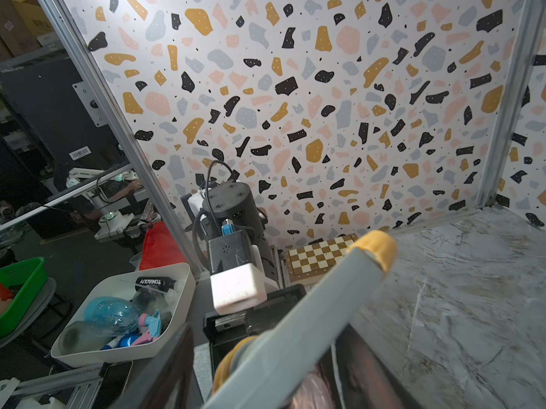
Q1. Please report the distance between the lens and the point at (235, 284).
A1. 14.7 cm

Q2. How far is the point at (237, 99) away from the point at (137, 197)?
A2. 45.7 cm

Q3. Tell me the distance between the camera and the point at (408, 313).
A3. 55.3 cm

